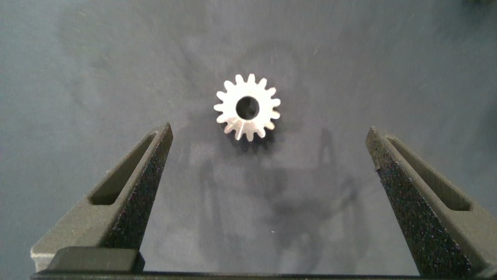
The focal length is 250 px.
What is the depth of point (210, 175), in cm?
18.9
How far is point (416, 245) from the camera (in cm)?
8.7
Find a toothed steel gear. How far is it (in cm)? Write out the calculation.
Position in the image: (247, 106)
Endpoints: (213, 107), (274, 107)
Apparent size = 274 - 213 = 61 px
Real size ~ 3.9 cm
Depth = focal length * real size / apparent size = 250 * 3.9 / 61 = 16.0 cm
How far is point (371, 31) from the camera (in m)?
0.186
